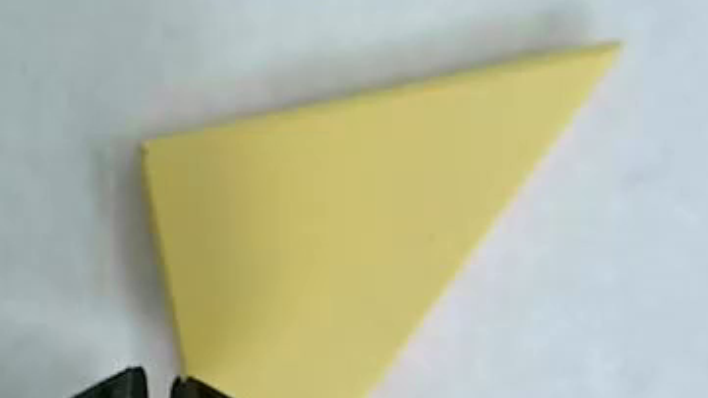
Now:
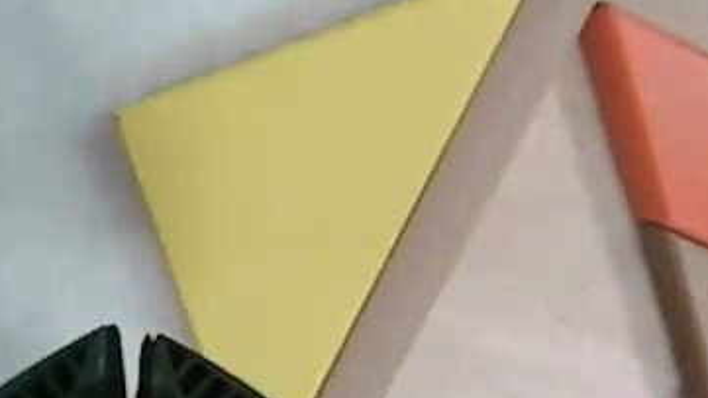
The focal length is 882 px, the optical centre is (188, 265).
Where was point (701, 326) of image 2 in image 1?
out of view
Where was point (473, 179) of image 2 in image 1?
out of view
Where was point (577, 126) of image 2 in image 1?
out of view
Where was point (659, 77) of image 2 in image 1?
out of view
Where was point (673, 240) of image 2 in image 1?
out of view
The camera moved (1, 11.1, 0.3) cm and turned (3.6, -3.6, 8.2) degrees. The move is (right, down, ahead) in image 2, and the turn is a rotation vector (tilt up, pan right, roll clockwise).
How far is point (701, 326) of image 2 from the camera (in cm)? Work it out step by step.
Same point in image 1: out of view, so can't triangulate
Estimated depth ~ 14.7 cm
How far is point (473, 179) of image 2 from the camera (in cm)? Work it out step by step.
Same point in image 1: out of view, so can't triangulate
Estimated depth ~ 14.6 cm
